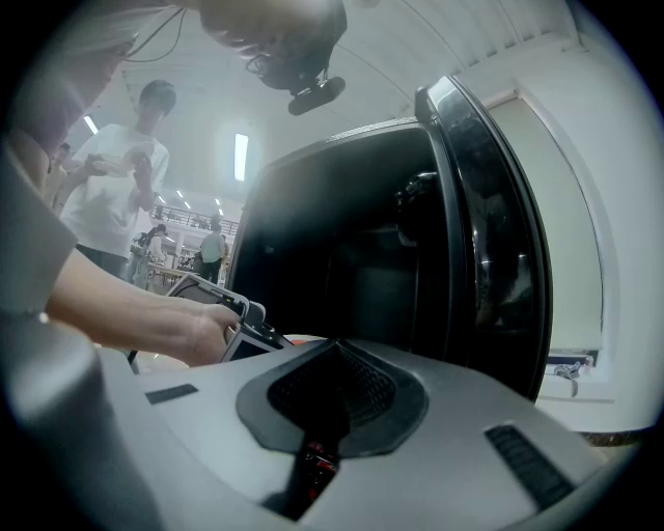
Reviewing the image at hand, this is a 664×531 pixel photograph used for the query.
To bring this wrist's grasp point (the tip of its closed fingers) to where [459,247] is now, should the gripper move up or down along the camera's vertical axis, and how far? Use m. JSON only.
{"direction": "up", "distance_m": 0.067}

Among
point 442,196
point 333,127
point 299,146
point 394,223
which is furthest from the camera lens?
point 299,146

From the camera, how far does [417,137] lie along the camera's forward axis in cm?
16.7

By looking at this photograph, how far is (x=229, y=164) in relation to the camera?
2.405m

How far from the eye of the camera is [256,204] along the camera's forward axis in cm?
28.2

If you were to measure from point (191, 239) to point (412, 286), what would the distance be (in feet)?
16.557

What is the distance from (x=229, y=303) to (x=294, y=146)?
110.02 inches

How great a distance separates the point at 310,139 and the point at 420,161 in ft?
8.311

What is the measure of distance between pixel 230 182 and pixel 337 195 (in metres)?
3.936

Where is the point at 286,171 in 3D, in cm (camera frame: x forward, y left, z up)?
(27.2, 9.5, 17.9)

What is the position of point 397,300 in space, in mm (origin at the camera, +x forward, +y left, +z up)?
(402, -169, -100)

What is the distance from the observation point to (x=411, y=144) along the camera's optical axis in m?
0.180

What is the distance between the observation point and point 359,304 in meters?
0.450

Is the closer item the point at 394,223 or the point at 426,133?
the point at 426,133

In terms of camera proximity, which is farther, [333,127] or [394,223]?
[333,127]

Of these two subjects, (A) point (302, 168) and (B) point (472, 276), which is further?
(A) point (302, 168)

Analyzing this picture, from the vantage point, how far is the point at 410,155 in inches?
7.75

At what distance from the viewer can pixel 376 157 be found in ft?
0.714

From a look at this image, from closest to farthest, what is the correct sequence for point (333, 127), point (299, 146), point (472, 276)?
1. point (472, 276)
2. point (333, 127)
3. point (299, 146)

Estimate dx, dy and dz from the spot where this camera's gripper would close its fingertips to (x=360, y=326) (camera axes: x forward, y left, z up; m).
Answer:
(0.329, -0.080, -0.130)

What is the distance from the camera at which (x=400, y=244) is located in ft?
1.410

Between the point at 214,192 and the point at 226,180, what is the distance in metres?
0.779

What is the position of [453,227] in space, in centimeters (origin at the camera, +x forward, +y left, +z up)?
(11.9, -10.6, 3.2)

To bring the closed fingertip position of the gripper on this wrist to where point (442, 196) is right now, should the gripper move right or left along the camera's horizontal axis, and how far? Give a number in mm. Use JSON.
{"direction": "right", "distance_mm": 112}

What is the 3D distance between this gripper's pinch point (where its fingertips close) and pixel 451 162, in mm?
210

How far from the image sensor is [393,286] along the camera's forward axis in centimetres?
41.5

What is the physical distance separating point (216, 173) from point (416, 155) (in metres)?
4.005
